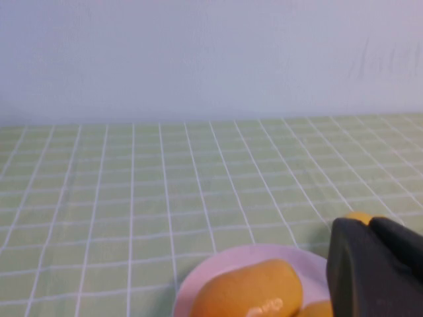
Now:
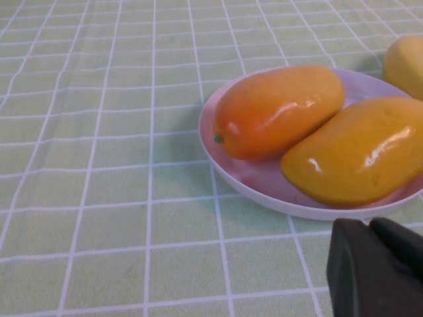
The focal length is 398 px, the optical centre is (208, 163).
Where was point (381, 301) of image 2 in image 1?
on the gripper
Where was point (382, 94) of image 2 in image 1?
hidden
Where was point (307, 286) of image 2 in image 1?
out of view
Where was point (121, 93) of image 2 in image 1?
[100, 271]
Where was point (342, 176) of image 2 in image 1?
out of view
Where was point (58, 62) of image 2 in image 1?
[41, 234]
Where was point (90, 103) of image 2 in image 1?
[70, 285]
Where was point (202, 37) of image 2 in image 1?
[175, 202]
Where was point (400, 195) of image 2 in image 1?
out of view
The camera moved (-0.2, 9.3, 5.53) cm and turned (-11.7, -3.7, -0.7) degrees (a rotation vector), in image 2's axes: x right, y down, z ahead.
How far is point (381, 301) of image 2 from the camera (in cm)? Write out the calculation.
Match in image 1: it moves with the camera, so can't triangulate
Depth by eye: about 7.0 cm
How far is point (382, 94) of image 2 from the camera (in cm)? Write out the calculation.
Match in image 1: hidden, so can't triangulate
Depth by eye: about 35.4 cm
